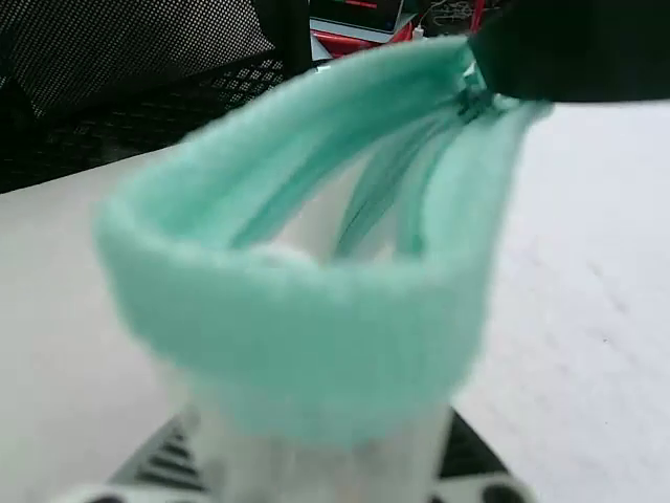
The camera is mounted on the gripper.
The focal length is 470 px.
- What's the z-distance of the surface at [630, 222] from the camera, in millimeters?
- about 310 millimeters
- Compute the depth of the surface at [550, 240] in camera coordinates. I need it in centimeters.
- about 30.4 centimeters
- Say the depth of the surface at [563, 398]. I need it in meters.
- about 0.237 meters
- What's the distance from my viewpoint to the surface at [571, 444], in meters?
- about 0.222 meters
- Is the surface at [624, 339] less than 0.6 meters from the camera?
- yes
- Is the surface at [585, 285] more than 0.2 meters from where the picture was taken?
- yes
